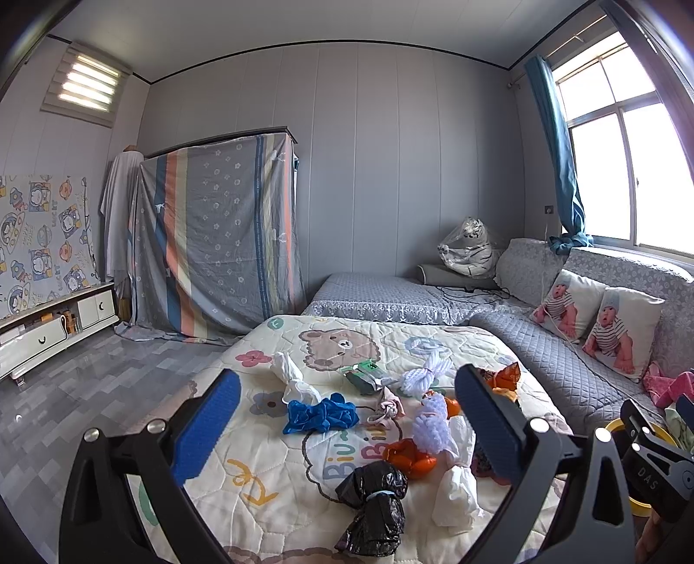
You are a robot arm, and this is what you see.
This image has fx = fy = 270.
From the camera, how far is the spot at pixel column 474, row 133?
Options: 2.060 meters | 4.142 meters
2.060 meters

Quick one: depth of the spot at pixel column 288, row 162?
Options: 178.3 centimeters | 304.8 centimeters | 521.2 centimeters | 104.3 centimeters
178.3 centimeters

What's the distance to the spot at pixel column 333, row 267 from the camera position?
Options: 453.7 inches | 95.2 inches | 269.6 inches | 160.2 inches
95.2 inches

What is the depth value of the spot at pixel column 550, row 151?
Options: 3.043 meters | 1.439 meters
1.439 meters

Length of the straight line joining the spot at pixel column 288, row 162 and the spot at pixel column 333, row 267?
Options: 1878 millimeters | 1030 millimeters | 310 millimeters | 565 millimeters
1030 millimeters

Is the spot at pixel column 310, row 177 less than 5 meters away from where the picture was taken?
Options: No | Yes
Yes

